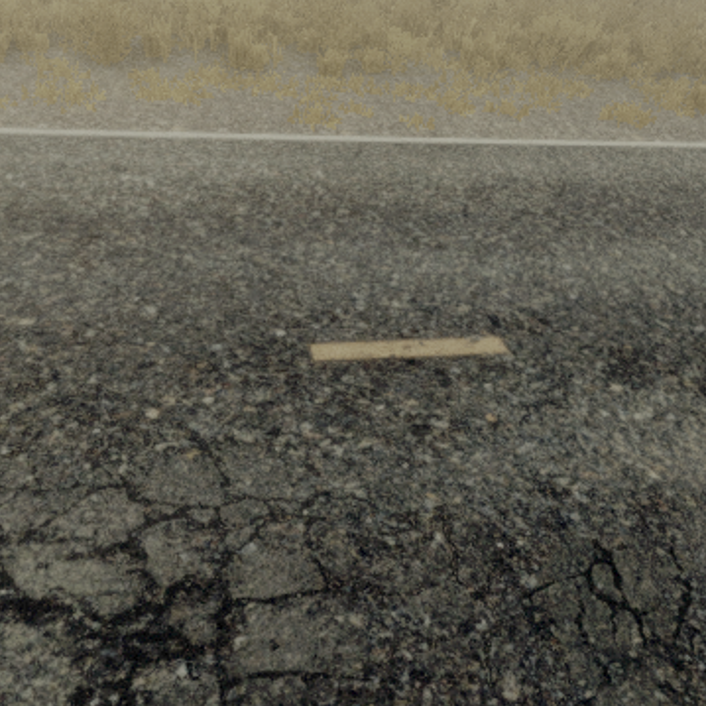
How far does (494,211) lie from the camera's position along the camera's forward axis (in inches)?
263

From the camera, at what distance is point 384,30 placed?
1040 centimetres

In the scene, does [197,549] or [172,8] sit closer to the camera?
[197,549]

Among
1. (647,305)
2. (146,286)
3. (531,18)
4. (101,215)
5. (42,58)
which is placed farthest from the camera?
(531,18)

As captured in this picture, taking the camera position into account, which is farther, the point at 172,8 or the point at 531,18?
the point at 531,18

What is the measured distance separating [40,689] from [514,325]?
13.7 ft

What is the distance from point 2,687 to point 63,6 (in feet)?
29.4

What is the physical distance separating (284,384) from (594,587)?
2.24 m

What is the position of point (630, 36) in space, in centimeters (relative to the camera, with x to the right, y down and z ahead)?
(425, -488, 1159)

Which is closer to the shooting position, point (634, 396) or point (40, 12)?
point (634, 396)

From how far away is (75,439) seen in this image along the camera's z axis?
3580 millimetres

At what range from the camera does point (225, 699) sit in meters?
2.72

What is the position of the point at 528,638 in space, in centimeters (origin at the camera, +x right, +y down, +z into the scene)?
(91, 152, 331)

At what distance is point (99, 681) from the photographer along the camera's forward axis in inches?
104

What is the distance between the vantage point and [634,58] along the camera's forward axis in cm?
1092

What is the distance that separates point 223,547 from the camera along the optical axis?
129 inches

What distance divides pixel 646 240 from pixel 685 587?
3872 mm

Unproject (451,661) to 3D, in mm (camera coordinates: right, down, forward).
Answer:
(490, 1582, 3114)

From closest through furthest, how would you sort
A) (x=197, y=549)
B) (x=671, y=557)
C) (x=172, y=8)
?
1. (x=197, y=549)
2. (x=671, y=557)
3. (x=172, y=8)

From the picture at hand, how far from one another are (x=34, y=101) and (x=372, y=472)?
621 cm

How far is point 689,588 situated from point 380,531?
1.79 metres

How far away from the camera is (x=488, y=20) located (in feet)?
37.3

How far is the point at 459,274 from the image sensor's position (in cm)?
569
